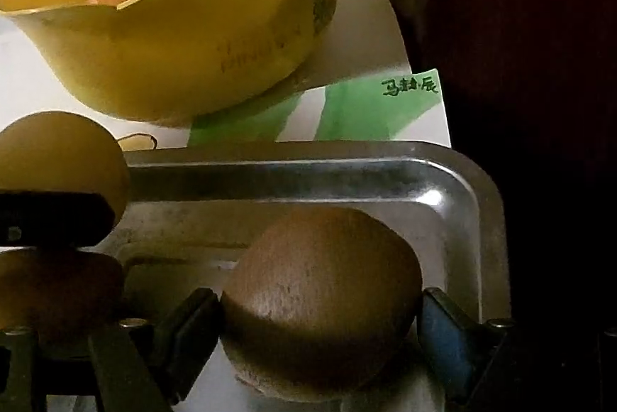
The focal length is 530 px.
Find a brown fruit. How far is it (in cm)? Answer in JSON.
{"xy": [321, 299], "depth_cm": 12.5}
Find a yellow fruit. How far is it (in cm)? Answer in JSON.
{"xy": [49, 152], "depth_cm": 16.7}
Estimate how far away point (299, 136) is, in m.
0.25
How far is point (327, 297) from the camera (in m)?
0.12
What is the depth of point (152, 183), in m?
0.23
